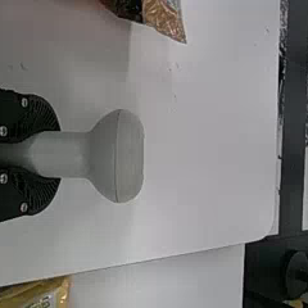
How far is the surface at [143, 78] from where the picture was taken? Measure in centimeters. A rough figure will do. 29 centimeters
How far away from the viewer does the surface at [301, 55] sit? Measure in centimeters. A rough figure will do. 206 centimeters
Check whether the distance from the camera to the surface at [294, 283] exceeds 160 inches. No
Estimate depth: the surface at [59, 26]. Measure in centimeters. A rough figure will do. 24 centimeters
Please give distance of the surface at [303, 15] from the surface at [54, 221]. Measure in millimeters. 2441 millimeters
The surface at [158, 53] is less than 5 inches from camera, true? No
